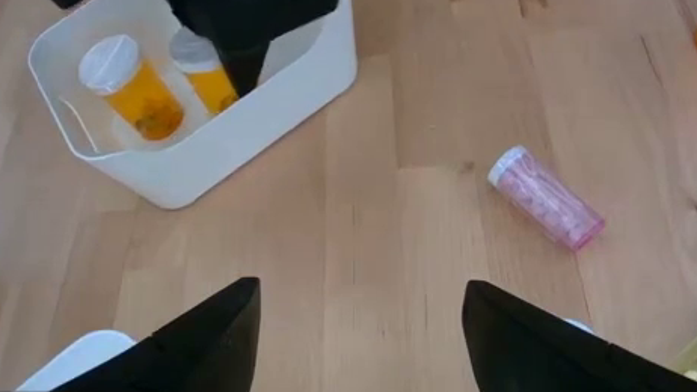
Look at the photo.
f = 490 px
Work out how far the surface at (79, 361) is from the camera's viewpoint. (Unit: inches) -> Estimated at 8.2 in.
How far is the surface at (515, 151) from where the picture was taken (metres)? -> About 0.277 m.
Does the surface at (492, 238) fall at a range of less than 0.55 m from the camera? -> yep
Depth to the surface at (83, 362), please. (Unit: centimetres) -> It's 20.8 cm away.
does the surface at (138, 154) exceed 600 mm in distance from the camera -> nope
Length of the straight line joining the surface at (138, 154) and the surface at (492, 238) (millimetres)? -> 210 mm or so.
